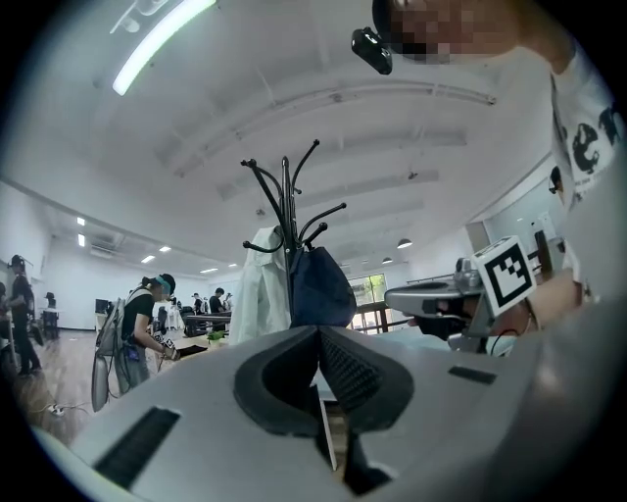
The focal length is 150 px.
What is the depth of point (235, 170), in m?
2.369
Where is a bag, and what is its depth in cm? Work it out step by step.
Pixel: (323, 295)
Edge pixels: (293, 288), (350, 286)
Apparent size = √((350 - 293)² + (288 - 286)²) = 57 px
Actual size ≈ 12.9 cm
Distance from the camera = focal length × actual size / apparent size = 150 × 12.9 / 57 = 33.9 cm
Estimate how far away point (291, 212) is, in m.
0.452
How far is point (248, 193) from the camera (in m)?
2.973
